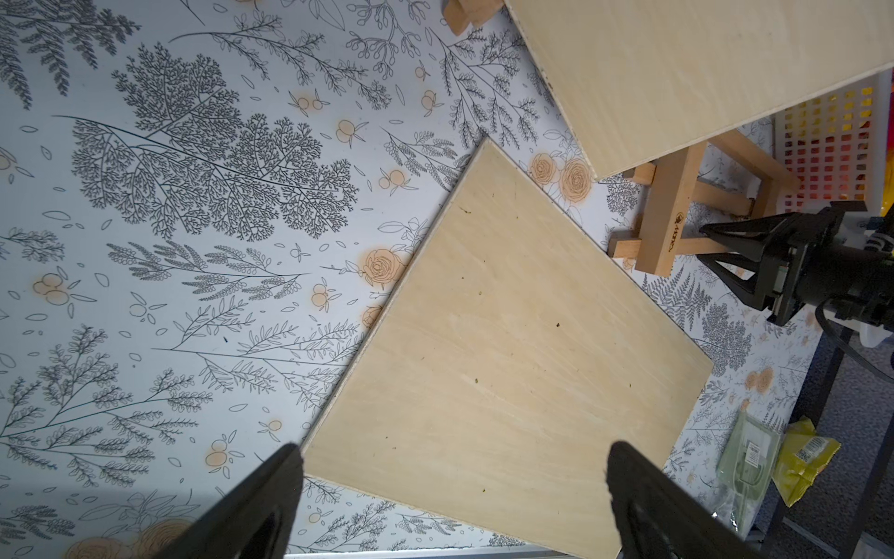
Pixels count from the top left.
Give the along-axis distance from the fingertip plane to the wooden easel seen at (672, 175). 25.8 cm
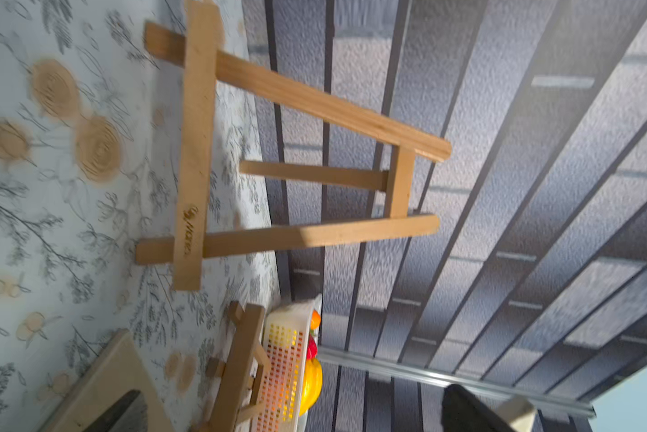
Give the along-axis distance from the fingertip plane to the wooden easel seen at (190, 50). 17.0 cm
